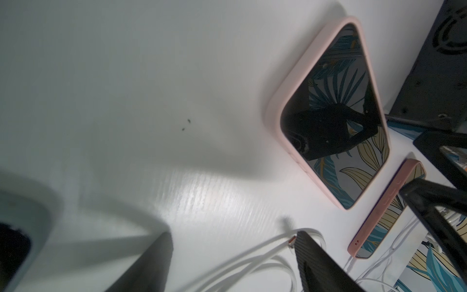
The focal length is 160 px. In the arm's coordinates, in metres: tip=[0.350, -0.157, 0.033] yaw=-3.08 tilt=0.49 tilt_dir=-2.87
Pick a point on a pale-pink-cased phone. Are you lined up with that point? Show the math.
Pale-pink-cased phone: at (411, 163)
Going straight down, the gripper lands at: (222, 218)
Gap right in the image ~ 0.263 m
Gap up in the image ~ -0.017 m (measured in the arm's xy plane; from this camera angle, the point appears above the landing spot)
Image right, in the arm's axes = (cos(yaw), sin(yaw)) = (cos(-3.08), sin(-3.08)) = (-0.998, -0.062)
Image up, in the arm's axes = (-sin(yaw), cos(yaw)) = (0.062, -0.998)
Move = gap right * image right + gap up * image up = 0.263 * (-0.998, -0.062) + (-0.017) * (0.062, -0.998) = (-0.264, 0.001) m
Goal = tip + move = (0.350, -0.157) + (-0.264, 0.001) = (0.086, -0.156) m
Distance to move = sqrt((-0.264)**2 + 0.001**2) = 0.264 m
Lined up (within 0.02 m)? 0.264 >= 0.02, so no
